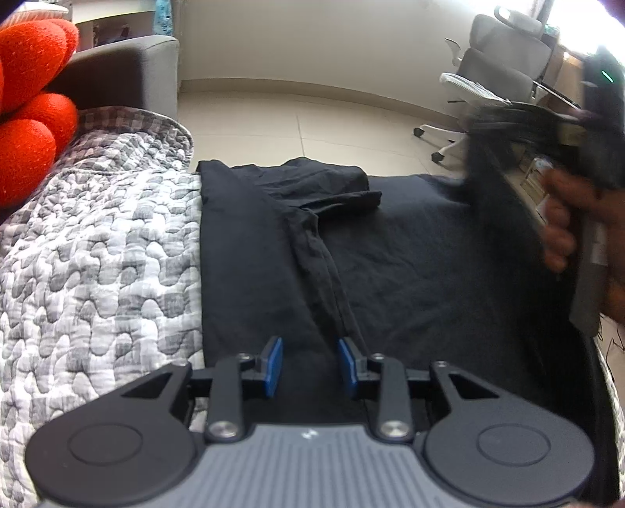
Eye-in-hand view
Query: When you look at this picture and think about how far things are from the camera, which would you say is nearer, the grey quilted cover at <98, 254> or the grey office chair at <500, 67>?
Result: the grey quilted cover
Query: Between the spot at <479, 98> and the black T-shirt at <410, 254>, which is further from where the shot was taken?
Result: the spot at <479, 98>
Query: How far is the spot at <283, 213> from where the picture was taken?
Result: 9.2 inches
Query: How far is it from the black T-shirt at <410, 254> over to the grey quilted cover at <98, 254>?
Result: 10.0 inches
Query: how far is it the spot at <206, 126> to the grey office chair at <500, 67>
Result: 68.4 inches
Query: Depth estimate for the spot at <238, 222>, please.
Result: 8.8 inches
